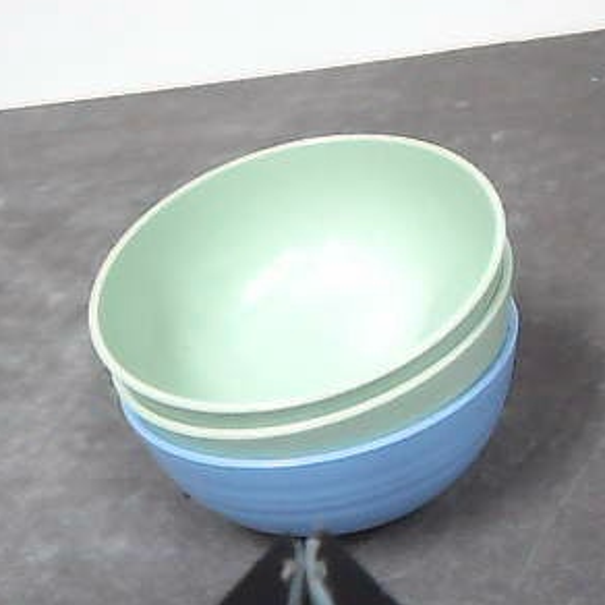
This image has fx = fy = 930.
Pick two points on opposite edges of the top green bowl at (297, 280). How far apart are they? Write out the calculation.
Physical span ≈ 13.1 cm
Opposite edges: (94, 339), (501, 219)
Span in pixels = √((501 − 94)² + (339 − 219)²) = 424 px
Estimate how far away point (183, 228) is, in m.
0.347
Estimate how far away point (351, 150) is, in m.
0.336
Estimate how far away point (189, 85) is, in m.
0.820
